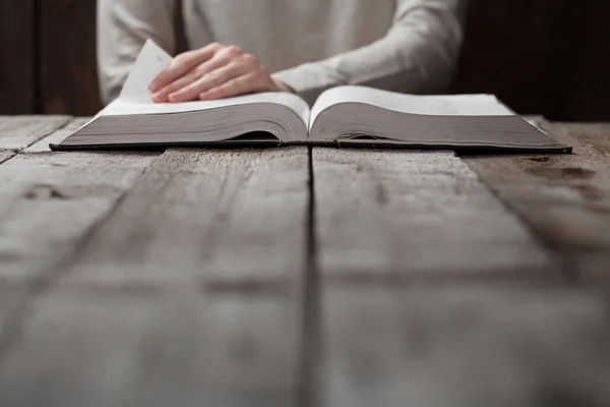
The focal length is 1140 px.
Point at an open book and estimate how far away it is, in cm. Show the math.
Pixel: (303, 122)
Opposite edges: (51, 147), (567, 147)
Size in the image = 567 - 51 = 516 px
Physical size: about 35.5 cm
Distance from the camera = focal length * physical size / size in the image = 1140 * 35.5 / 516 = 78.4 cm
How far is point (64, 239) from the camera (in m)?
0.571
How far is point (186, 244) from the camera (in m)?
0.563
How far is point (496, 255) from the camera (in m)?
0.551
